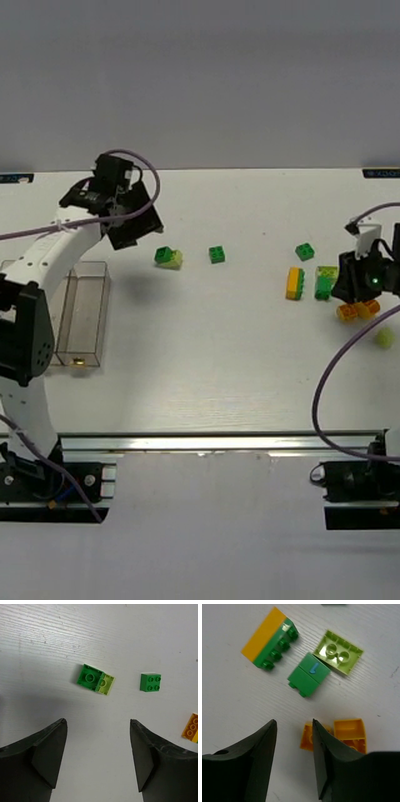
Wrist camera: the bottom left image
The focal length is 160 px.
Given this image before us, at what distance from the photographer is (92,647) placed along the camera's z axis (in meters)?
0.257

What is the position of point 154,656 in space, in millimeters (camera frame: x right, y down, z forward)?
(105, -89, 303)

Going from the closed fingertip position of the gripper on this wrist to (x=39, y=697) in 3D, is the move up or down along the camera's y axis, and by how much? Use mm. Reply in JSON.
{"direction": "up", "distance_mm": 26}

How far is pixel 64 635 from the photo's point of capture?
238 millimetres

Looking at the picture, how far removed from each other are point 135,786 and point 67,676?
31.2 cm

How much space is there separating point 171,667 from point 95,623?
17.8cm

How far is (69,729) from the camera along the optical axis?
284mm

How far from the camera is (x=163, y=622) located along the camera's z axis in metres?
0.289

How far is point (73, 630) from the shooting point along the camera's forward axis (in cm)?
24.0

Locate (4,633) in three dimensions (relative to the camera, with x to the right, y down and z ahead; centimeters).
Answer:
(-12.2, -9.0, 21.2)

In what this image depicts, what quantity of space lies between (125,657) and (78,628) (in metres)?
0.092

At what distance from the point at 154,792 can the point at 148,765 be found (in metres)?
0.014

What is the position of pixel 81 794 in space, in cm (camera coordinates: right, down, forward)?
(-3.8, 19.2, 33.7)

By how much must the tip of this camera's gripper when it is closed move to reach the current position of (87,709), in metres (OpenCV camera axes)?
(-0.019, -0.007, 0.137)

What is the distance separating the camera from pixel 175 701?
35.6 centimetres

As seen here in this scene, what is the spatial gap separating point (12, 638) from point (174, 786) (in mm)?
243

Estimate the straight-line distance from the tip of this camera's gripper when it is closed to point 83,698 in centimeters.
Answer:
13.3

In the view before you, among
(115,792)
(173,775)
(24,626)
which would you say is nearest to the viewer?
(173,775)

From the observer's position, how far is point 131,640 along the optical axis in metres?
0.277

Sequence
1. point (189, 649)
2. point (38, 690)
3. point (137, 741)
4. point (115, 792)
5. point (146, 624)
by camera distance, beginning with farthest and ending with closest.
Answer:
point (115, 792), point (189, 649), point (146, 624), point (38, 690), point (137, 741)

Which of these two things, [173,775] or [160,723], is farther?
[160,723]

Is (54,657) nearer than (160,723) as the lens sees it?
Yes

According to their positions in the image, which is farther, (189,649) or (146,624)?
(189,649)

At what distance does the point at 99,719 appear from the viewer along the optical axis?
0.300m

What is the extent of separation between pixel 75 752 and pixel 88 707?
0.090 m

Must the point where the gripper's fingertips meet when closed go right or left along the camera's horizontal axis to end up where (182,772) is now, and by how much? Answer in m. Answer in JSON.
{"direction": "right", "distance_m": 0.029}

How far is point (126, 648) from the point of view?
27.8 centimetres
